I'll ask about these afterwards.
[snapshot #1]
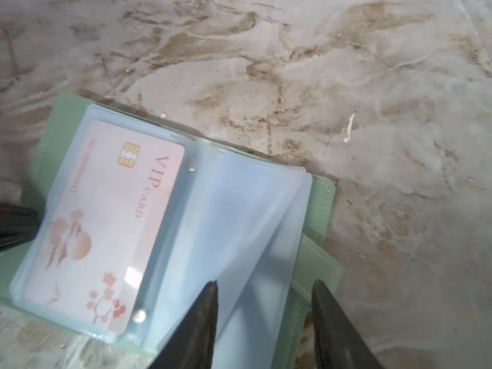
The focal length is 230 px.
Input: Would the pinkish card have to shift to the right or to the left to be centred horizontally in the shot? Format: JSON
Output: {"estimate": "right"}
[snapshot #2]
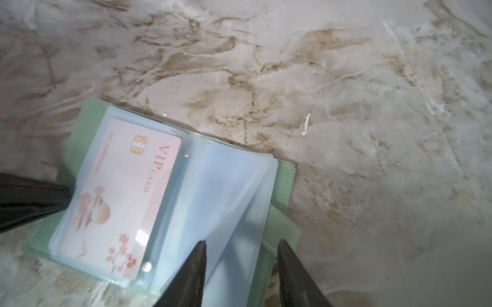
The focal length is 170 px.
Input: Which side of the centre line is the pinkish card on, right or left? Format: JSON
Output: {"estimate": "left"}
